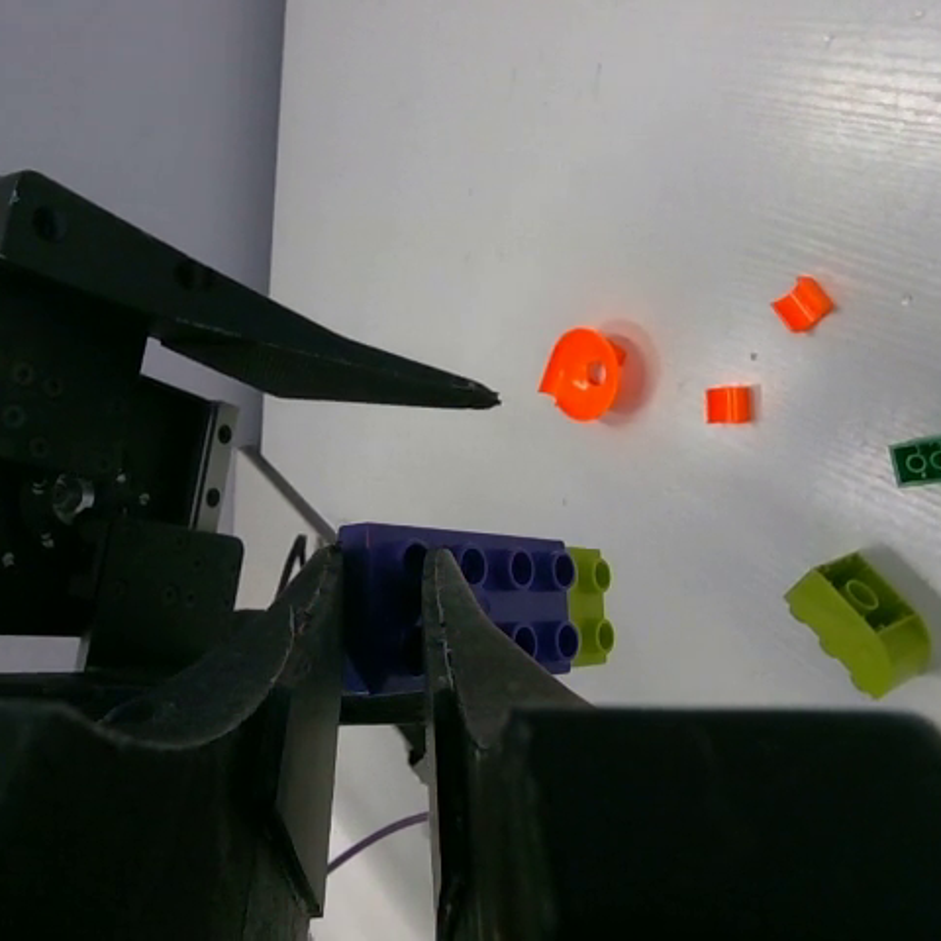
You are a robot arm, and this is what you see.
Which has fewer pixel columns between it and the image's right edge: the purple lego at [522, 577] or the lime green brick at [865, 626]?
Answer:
the lime green brick
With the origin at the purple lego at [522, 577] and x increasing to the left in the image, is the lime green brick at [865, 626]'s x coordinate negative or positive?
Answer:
negative
